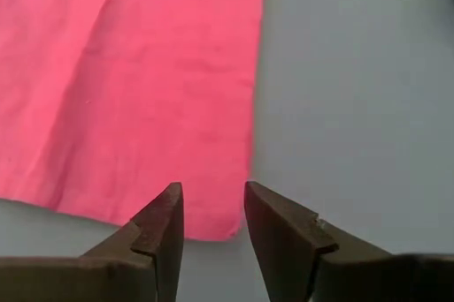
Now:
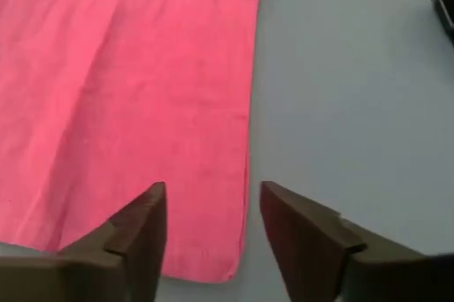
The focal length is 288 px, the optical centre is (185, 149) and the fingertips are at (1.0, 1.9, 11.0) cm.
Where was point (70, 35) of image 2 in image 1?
out of view
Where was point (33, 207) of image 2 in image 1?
[33, 166]
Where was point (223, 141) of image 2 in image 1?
[228, 106]
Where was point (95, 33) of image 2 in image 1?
out of view
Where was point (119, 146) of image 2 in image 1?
[122, 108]
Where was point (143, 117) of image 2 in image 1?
[147, 81]
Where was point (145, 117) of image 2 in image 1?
[149, 81]
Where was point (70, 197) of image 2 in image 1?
[71, 157]
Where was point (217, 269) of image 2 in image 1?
[219, 228]
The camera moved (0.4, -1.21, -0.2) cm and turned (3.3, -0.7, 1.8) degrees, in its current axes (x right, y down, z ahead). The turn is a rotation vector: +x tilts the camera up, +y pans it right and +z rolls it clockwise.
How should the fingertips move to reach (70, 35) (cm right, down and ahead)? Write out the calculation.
Match in image 1: out of view, so can't triangulate
Estimated depth: about 22.4 cm
Right of the camera: about -9.1 cm
Down from the camera: about -8.9 cm
Offset = (right, down, depth) - fingertips = (-9.1, -8.9, 22.4) - (1.0, 1.9, 11.0) = (-10.1, -10.8, 11.4) cm
Would the fingertips close on that exact spot? no
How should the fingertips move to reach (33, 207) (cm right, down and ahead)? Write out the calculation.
Match in image 1: (33, 166)
Lens distortion: small
Without the rotation = (33, 166) rotated by (-3.3, 0.7, -1.8) degrees = (38, 187)
Parallax in y = 187 - 207 = -20 px
Pixels from centre = 187 - 149 = 38 px
Depth = (focal length * move down - pixels from centre * move ahead) / parallax = (288 * (-1.21) - 38 * (-0.2)) / (-20) = (-348.48 - (-7.6)) / (-20) = -340.88 / (-20) = 17.0 cm
Right of the camera = (x - centre x) * depth / focal length = (33 - 185) * 17.0 / 288 = -9.0 cm
Down from the camera = (y - centre y) * depth / focal length = (207 - 149) * 17.0 / 288 = 3.4 cm
Offset = (right, down, depth) - fingertips = (-9.0, 3.4, 17.0) - (1.0, 1.9, 11.0) = (-10.0, 1.5, 6.0) cm
Would the fingertips close on that exact spot? no
